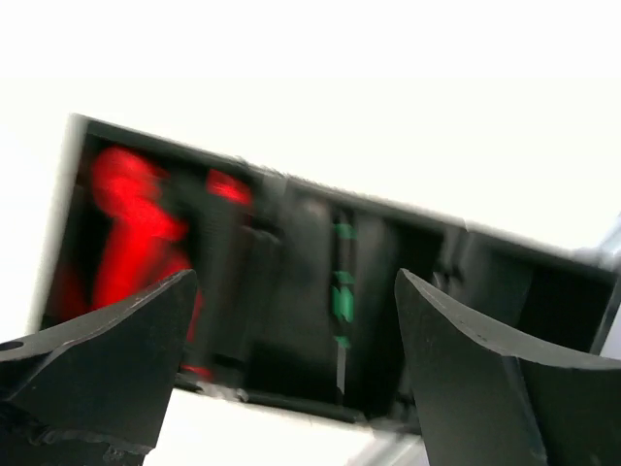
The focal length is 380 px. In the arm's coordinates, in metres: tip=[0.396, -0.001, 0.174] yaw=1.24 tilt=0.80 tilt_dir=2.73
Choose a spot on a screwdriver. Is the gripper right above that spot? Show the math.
Screwdriver: pixel (343, 243)
Going straight down, the gripper lands at: (287, 241)
Gap right in the image ≈ 0.046 m
Gap up in the image ≈ -0.002 m
Image right, in the arm's axes = (cos(yaw), sin(yaw)) = (cos(1.24), sin(1.24)) = (0.325, 0.946)
Image up, in the arm's axes = (-sin(yaw), cos(yaw)) = (-0.946, 0.325)
Move = gap right * image right + gap up * image up = 0.046 * (0.325, 0.946) + (-0.002) * (-0.946, 0.325) = (0.017, 0.043) m
Target = tip + move = (0.396, -0.001) + (0.017, 0.043) = (0.413, 0.042) m
Distance to move = sqrt(0.017^2 + 0.043^2) = 0.046 m
Lined up (within 0.02 m)? 0.046 >= 0.02, so no
